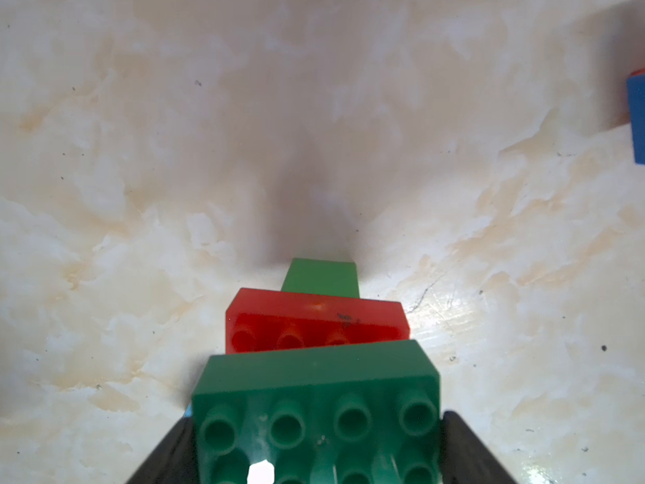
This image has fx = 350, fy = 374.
> The point at 141,327 or the point at 161,24, which one's closer? Reply in plain English.
Between the point at 161,24 and the point at 141,327, the one more in the foreground is the point at 161,24.
> What's the depth of the point at 589,24 in this frame? Roughly is fine. Reply in plain English.
Along the camera's viewing axis, the point at 589,24 is 15cm out.
> Identify the one closer to the camera: the point at 194,149 or the point at 401,478. Reply in plain English.
Of the point at 194,149 and the point at 401,478, the shallower in depth is the point at 401,478.
> How far back from the lens is the point at 233,452? Roughly is fine. Reply in plain English.
The range from the camera to the point at 233,452 is 9cm.
> So how far away from us is the point at 283,464 in this picture? Roughly is fine. Reply in plain English.
The z-distance from the camera to the point at 283,464 is 8cm.
> How far do you reckon the point at 589,24 is from the point at 161,24? Roughly is fine. Reply in plain English.
The point at 589,24 and the point at 161,24 sit about 18cm from each other.
> Quick check: how far is the point at 141,327 from the point at 283,464? Roughly is fine. Reply in plain English.
The point at 283,464 lies at a distance from the point at 141,327 of about 14cm.
